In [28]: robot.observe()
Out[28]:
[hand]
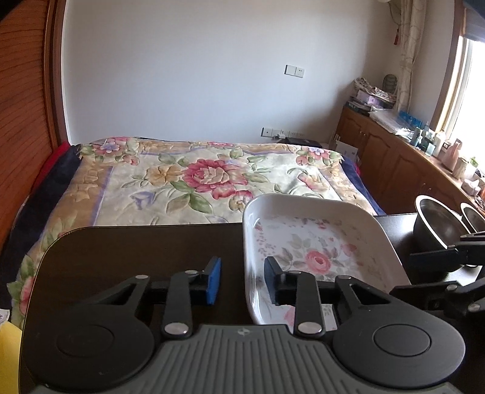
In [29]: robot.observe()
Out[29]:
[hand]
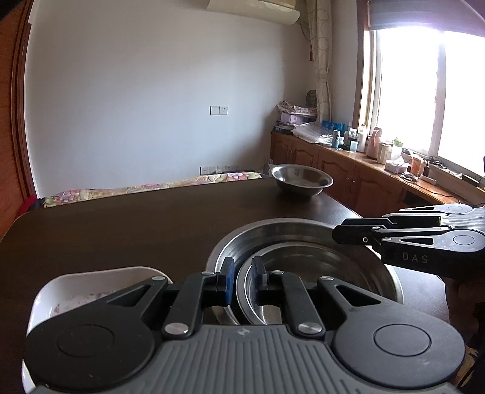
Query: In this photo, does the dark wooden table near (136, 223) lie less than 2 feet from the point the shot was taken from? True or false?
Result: True.
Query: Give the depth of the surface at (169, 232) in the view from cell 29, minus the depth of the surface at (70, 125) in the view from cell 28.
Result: -3.4 feet.
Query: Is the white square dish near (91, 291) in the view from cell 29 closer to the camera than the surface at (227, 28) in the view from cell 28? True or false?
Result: True.
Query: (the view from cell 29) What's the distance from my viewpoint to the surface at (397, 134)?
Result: About 4.6 feet.
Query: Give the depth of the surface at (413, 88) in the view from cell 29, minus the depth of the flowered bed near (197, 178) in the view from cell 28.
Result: 0.9 feet.
